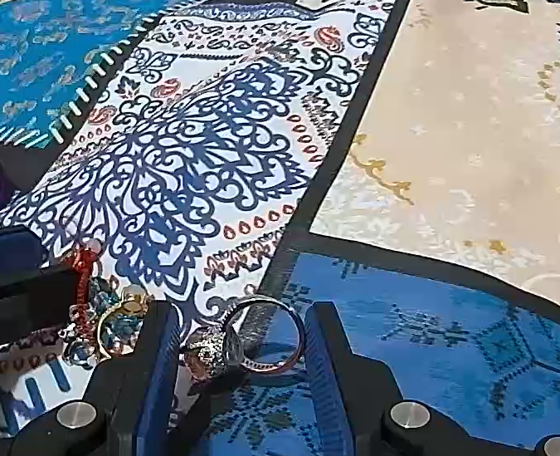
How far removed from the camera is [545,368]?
0.397 feet

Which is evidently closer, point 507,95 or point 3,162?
point 507,95

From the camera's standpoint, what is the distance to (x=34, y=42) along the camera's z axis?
0.321m

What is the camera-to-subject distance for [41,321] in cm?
13.3

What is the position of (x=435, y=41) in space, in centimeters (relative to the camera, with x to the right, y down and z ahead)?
(7.6, -8.8, 22.8)

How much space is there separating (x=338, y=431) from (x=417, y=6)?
0.223 metres

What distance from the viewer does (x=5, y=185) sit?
23.6 centimetres

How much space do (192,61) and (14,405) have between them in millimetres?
222

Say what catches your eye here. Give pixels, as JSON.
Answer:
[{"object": "silver ring", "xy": [251, 337]}]

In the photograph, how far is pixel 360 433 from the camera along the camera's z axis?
7.9 cm

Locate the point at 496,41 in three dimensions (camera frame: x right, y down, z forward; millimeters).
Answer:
(119, -98, 247)

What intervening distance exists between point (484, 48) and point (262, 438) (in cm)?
22.0

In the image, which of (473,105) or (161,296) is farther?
(473,105)

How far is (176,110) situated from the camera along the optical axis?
7.85 inches

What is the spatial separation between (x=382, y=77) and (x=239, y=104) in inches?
2.51

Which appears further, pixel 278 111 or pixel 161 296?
pixel 278 111

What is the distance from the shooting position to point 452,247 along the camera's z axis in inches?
5.87

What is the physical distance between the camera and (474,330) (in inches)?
5.10
